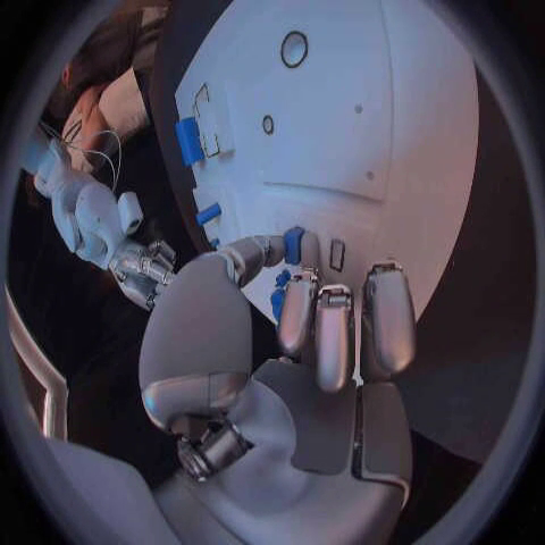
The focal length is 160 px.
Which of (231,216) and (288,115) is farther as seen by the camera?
(231,216)

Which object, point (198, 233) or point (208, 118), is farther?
point (198, 233)

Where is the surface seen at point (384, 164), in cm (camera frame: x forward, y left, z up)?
(6.4, -6.0, 4.7)

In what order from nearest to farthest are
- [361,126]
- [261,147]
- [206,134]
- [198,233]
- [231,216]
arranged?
[361,126] → [261,147] → [206,134] → [231,216] → [198,233]

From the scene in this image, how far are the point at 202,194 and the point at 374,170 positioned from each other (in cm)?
26.6

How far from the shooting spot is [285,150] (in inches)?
4.05

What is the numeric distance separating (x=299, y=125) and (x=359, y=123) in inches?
1.61

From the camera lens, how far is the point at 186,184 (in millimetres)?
324

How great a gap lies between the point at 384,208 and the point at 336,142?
0.04 m

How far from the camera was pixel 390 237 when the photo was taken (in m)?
0.08

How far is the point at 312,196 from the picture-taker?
111 mm

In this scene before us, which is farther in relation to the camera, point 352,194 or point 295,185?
point 295,185

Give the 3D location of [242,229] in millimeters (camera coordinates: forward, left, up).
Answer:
(211, 45, 47)

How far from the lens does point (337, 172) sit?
8.4 centimetres

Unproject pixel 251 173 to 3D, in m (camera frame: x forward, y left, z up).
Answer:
(0.147, 0.024, 0.082)

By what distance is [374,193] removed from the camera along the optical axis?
2.95 inches

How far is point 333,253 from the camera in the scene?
0.12 metres

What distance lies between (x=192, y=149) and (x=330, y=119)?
20.5cm

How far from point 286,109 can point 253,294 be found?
26.2 cm

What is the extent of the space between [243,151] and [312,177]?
0.09 m

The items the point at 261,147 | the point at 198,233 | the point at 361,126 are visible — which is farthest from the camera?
the point at 198,233

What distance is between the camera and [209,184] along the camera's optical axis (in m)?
0.23

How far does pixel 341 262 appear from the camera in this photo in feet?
0.38
